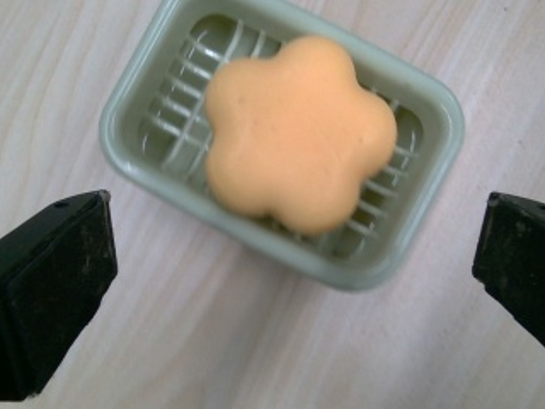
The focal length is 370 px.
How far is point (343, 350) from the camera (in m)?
0.164
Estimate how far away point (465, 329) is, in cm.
16.3
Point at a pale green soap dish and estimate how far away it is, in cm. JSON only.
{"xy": [205, 31], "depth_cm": 15.7}
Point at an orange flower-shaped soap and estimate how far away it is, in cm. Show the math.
Position in the image: (305, 128)
Opposite edges: (206, 171), (388, 109)
Apparent size = √((388 − 206)² + (171 − 109)²) = 192 px
Real size ≈ 6.3 cm
Depth = focal length × real size ÷ apparent size = 370 × 6.3 ÷ 192 = 12.1 cm
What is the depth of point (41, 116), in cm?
16.8
